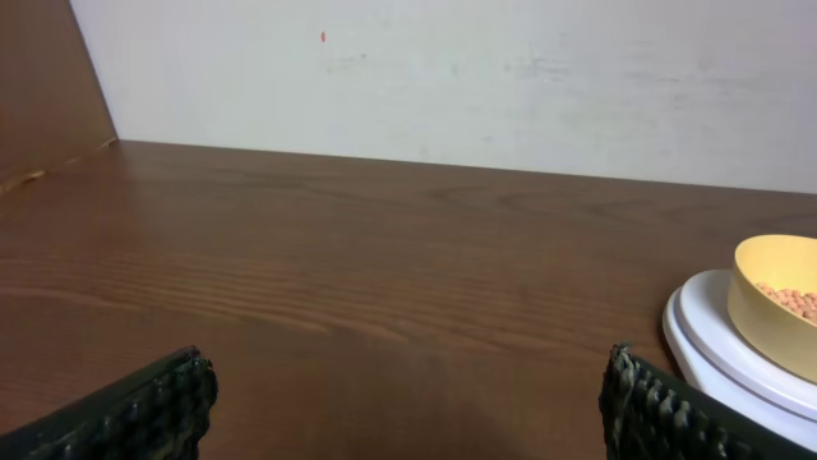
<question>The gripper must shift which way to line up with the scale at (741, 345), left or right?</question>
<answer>right</answer>
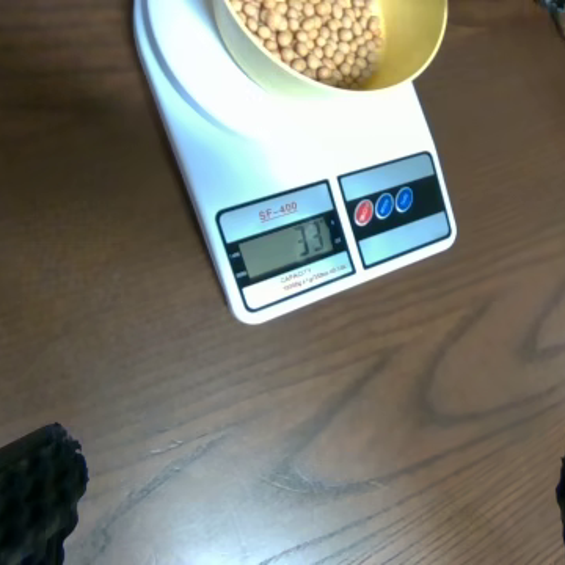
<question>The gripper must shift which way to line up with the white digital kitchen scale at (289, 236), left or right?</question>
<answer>left</answer>
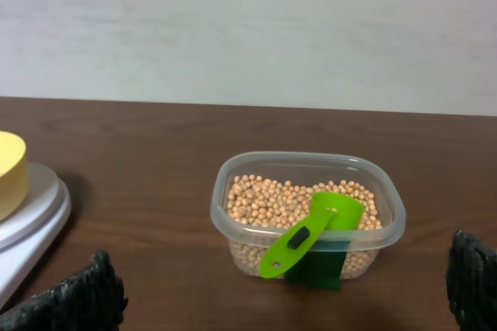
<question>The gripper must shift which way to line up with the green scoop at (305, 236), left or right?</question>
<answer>right</answer>
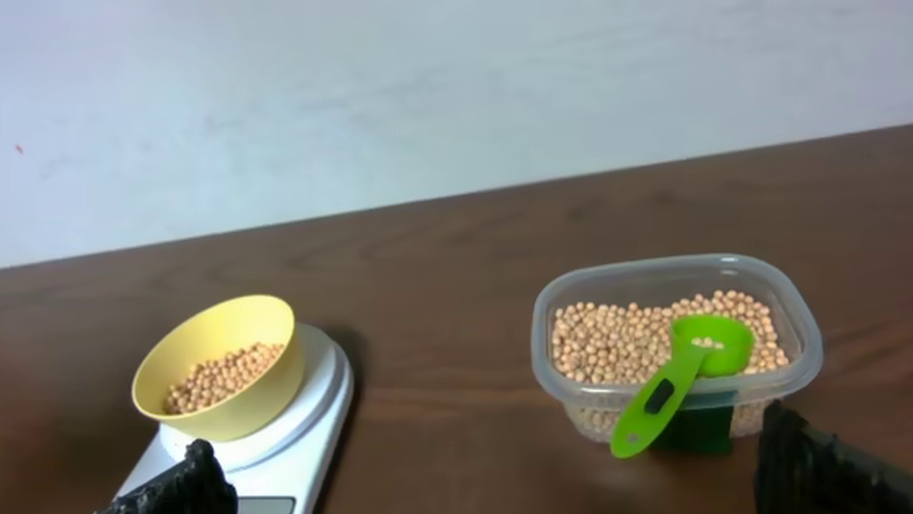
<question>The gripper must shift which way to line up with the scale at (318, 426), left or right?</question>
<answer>left</answer>
